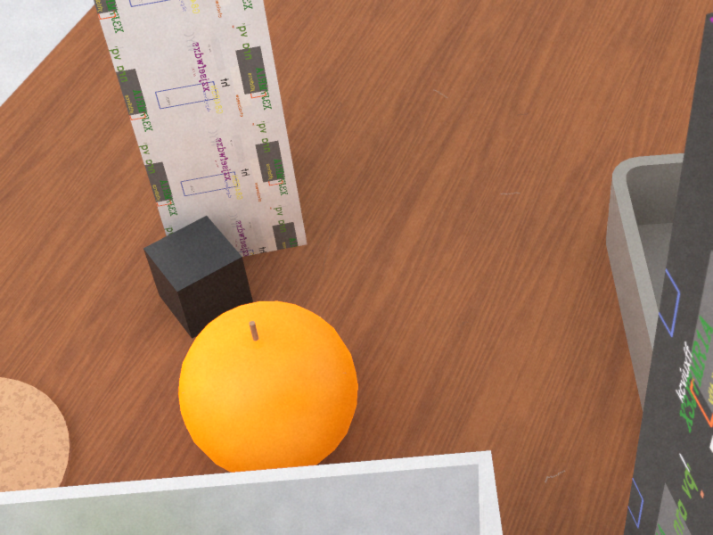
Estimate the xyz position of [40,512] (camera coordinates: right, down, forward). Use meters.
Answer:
(-0.121, 0.093, 0.444)

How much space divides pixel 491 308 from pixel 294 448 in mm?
144

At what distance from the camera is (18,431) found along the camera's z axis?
0.55m

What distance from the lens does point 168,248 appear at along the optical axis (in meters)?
0.57

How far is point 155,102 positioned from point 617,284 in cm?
24.0

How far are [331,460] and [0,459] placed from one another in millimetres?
154

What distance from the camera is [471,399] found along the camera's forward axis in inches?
21.31

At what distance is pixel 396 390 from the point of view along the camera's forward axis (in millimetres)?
549

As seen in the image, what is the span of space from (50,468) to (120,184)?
0.627ft

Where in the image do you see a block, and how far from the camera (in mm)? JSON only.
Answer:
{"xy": [198, 275], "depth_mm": 560}

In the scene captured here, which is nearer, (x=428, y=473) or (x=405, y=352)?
(x=428, y=473)

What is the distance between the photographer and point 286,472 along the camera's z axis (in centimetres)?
43.6

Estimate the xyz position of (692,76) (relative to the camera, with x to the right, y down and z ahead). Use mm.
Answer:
(196, -112, 680)

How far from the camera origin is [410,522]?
460mm

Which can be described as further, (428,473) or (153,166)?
(153,166)

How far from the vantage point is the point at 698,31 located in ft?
2.32

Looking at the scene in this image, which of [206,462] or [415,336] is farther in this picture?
[415,336]

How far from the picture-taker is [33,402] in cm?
55.9
